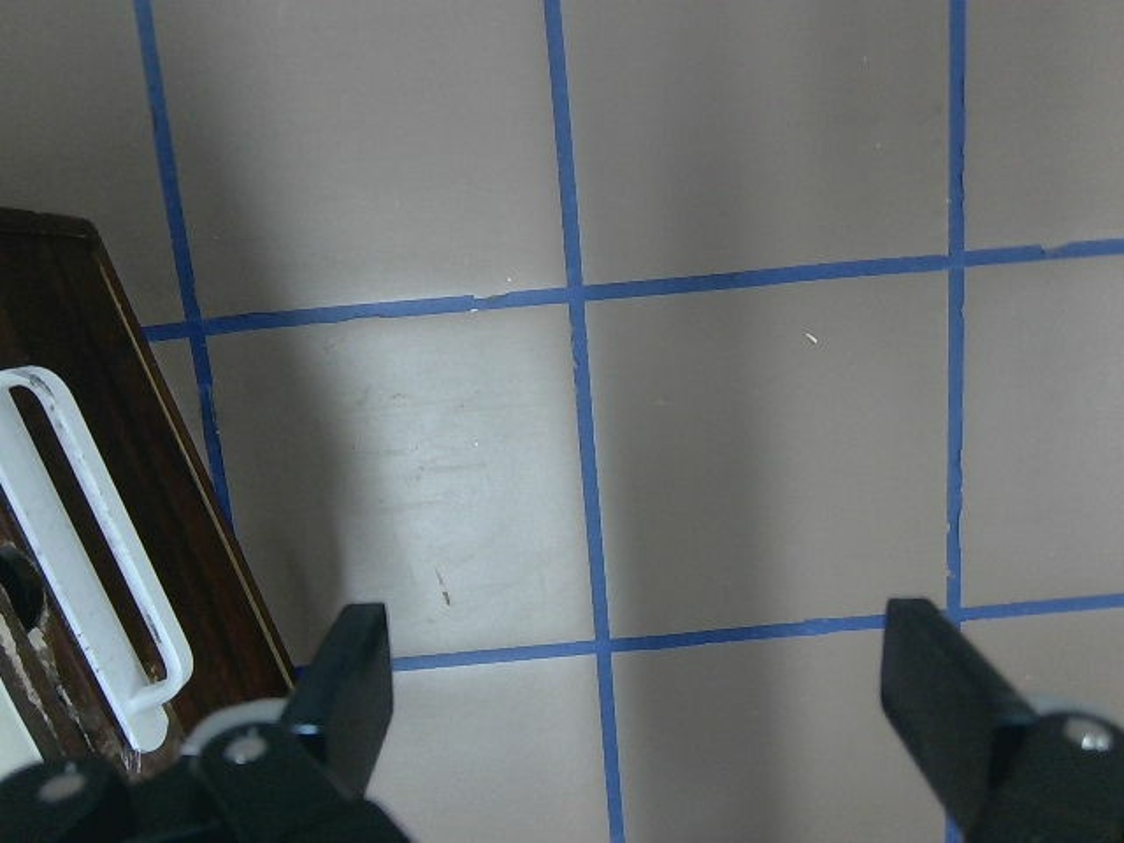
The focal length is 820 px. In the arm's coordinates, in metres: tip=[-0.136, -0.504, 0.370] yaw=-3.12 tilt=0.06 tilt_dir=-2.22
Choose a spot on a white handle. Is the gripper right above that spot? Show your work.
White handle: at (134, 698)
Spot straight below the gripper: (587, 386)
Offset right in the image ≈ -0.214 m
Offset up in the image ≈ -0.119 m
Image right, in the arm's axes = (cos(yaw), sin(yaw)) = (cos(-3.12), sin(-3.12)) = (-1.000, -0.022)
Image up, in the arm's axes = (-sin(yaw), cos(yaw)) = (0.022, -1.000)
Move = offset right * image right + offset up * image up = -0.214 * (-1.000, -0.022) + (-0.119) * (0.022, -1.000) = (0.211, 0.124) m
Goal = tip + move = (-0.136, -0.504) + (0.211, 0.124) = (0.075, -0.380) m
Length of the move = sqrt(0.211^2 + 0.124^2) = 0.245 m
Lined up (within 0.02 m)? 0.245 >= 0.02, so no
